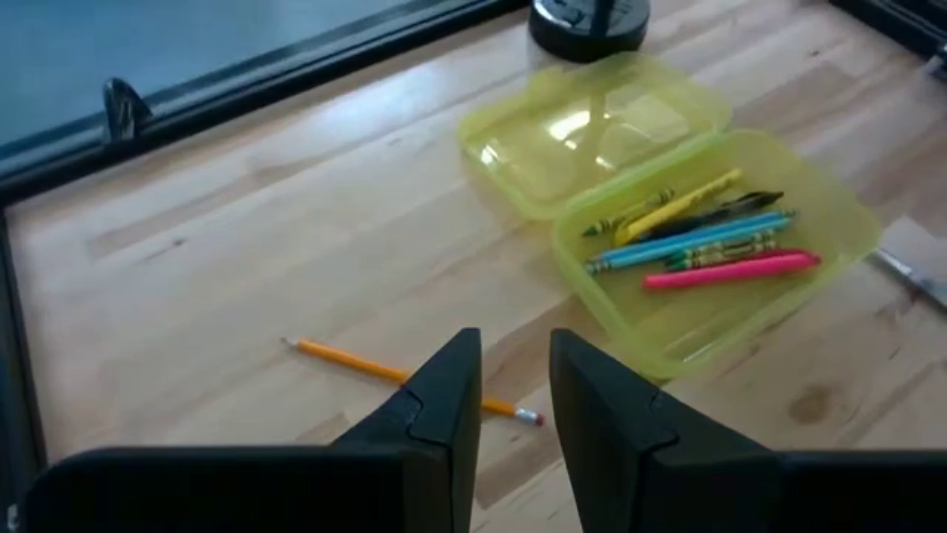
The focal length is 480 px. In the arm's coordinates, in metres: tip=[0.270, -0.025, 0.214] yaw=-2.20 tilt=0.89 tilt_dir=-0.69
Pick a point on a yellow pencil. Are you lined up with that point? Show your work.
Yellow pencil: pixel (626, 234)
Going straight down, the gripper lands at: (471, 484)
Gap right in the picture ≈ 0.123 m
Gap up in the picture ≈ 0.180 m
Picture right, in the arm's axes = (cos(yaw), sin(yaw)) = (cos(-2.20), sin(-2.20)) = (-0.589, -0.808)
Picture up, in the arm's axes = (-sin(yaw), cos(yaw)) = (0.808, -0.589)
Move = gap right · picture right + gap up · picture up = 0.123 · (-0.589, -0.808) + 0.180 · (0.808, -0.589) = (0.073, -0.205) m
New position = tip + move = (0.270, -0.025) + (0.073, -0.205) = (0.343, -0.230) m
Distance to move = √(0.073² + (-0.205)²) = 0.218 m
Lined up (within 0.02 m)? 0.218 ≥ 0.02, so no
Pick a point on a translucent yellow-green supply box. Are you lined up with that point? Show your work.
Translucent yellow-green supply box: pixel (610, 133)
Going straight down, the gripper lands at: (471, 484)
Gap right in the picture ≈ 0.128 m
Gap up in the picture ≈ 0.298 m
Picture right, in the arm's axes = (cos(yaw), sin(yaw)) = (cos(-2.20), sin(-2.20)) = (-0.589, -0.808)
Picture up, in the arm's axes = (-sin(yaw), cos(yaw)) = (0.808, -0.589)
Move = gap right · picture right + gap up · picture up = 0.128 · (-0.589, -0.808) + 0.298 · (0.808, -0.589) = (0.165, -0.279) m
New position = tip + move = (0.270, -0.025) + (0.165, -0.279) = (0.435, -0.304) m
Distance to move = √(0.165² + (-0.279)²) = 0.324 m
Lined up (within 0.02 m)? 0.324 ≥ 0.02, so no
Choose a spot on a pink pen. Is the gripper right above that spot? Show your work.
Pink pen: pixel (784, 264)
Going straight down, the gripper lands at: (471, 484)
Gap right in the picture ≈ 0.239 m
Gap up in the picture ≈ 0.151 m
Picture right, in the arm's axes = (cos(yaw), sin(yaw)) = (cos(-2.20), sin(-2.20)) = (-0.589, -0.808)
Picture up, in the arm's axes = (-sin(yaw), cos(yaw)) = (0.808, -0.589)
Move = gap right · picture right + gap up · picture up = 0.239 · (-0.589, -0.808) + 0.151 · (0.808, -0.589) = (-0.019, -0.282) m
New position = tip + move = (0.270, -0.025) + (-0.019, -0.282) = (0.251, -0.307) m
Distance to move = √((-0.019)² + (-0.282)²) = 0.283 m
Lined up (within 0.02 m)? 0.283 ≥ 0.02, so no
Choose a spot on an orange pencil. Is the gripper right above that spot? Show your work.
Orange pencil: pixel (307, 347)
Going straight down, the gripper lands at: (471, 484)
Gap right in the picture ≈ -0.116 m
Gap up in the picture ≈ 0.088 m
Picture right, in the arm's axes = (cos(yaw), sin(yaw)) = (cos(-2.20), sin(-2.20)) = (-0.589, -0.808)
Picture up, in the arm's axes = (-sin(yaw), cos(yaw)) = (0.808, -0.589)
Move = gap right · picture right + gap up · picture up = -0.116 · (-0.589, -0.808) + 0.088 · (0.808, -0.589) = (0.139, 0.042) m
New position = tip + move = (0.270, -0.025) + (0.139, 0.042) = (0.409, 0.017) m
Distance to move = √(0.139² + 0.042²) = 0.145 m
Lined up (within 0.02 m)? 0.145 ≥ 0.02, so no
